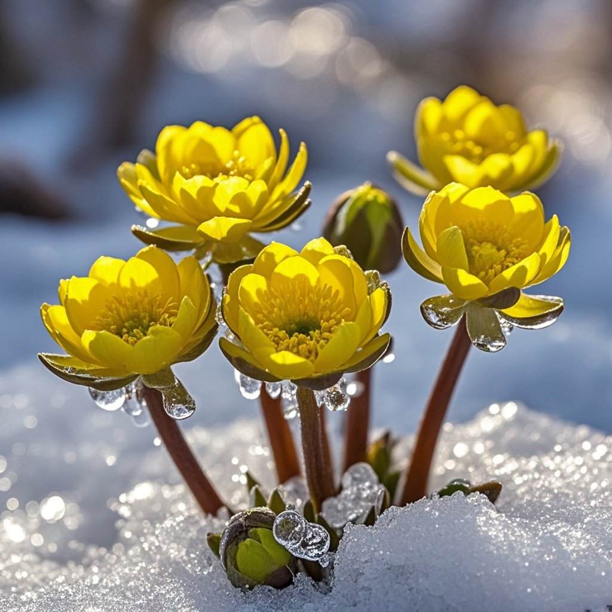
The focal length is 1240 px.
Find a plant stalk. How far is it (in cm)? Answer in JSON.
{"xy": [435, 416], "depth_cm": 23.3}
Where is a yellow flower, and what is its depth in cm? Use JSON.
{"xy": [216, 186], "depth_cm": 21.2}
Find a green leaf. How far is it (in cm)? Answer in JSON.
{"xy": [84, 372], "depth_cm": 20.2}
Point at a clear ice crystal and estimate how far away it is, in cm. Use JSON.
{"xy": [353, 495], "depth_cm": 23.1}
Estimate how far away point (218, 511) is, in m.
0.233
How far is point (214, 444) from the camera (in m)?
0.281
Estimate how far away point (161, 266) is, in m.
0.208
